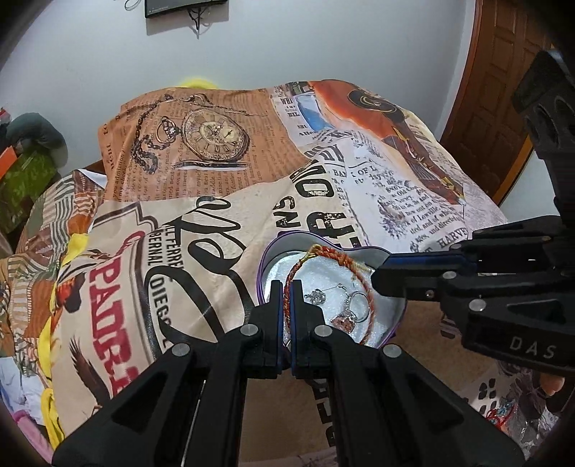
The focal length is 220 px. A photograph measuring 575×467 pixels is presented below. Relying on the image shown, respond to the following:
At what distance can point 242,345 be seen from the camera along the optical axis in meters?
0.071

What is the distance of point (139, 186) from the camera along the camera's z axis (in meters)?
0.277

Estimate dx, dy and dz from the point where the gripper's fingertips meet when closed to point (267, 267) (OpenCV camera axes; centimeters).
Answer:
(-1.3, -1.1, 1.6)

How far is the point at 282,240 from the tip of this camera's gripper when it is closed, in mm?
36

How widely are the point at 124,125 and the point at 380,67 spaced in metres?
1.501

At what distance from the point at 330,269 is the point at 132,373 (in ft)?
0.515

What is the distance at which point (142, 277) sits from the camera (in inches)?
5.56

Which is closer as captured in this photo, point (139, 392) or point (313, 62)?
point (139, 392)

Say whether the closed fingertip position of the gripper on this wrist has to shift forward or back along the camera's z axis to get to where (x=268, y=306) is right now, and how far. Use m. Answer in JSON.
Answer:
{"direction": "back", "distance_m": 0.034}

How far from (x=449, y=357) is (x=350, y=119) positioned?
0.505 meters

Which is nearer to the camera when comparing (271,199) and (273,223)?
(273,223)

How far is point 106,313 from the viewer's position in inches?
4.52

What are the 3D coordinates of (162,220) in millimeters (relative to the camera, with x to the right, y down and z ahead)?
(-175, -15, 275)

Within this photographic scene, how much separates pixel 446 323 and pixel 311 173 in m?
0.197

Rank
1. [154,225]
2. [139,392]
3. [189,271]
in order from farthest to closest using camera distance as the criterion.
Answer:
[154,225], [189,271], [139,392]

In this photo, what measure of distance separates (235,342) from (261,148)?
0.378 meters

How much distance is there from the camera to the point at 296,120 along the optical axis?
480 millimetres

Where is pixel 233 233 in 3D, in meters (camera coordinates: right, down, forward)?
(-0.051, 0.002, 0.202)

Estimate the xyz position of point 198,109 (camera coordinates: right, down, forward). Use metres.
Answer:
(-0.173, -0.236, 0.354)

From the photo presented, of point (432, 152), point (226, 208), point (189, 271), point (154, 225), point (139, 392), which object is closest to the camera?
point (139, 392)

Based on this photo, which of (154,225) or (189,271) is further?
(154,225)

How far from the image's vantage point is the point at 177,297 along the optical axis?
0.455 ft

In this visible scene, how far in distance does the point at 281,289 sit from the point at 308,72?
1.326 metres

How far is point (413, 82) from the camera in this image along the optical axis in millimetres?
1194

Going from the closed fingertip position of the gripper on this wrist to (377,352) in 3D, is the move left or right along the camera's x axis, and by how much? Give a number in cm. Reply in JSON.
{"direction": "right", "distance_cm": 3.3}

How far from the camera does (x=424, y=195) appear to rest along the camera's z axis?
213 millimetres

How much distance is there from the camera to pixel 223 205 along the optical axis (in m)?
0.254
